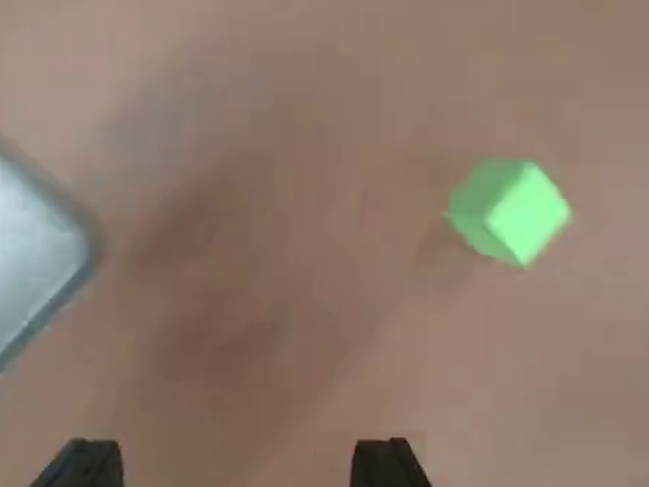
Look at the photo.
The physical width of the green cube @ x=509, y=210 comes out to 8.4 centimeters.
